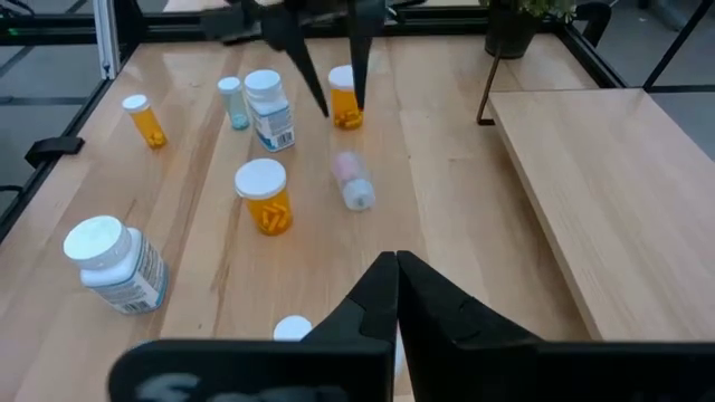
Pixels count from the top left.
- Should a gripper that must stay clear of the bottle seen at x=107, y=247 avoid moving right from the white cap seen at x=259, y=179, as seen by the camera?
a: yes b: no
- b: no
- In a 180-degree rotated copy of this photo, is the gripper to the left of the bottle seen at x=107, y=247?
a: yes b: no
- a: yes
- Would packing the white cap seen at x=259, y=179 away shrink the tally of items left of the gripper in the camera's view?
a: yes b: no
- a: yes
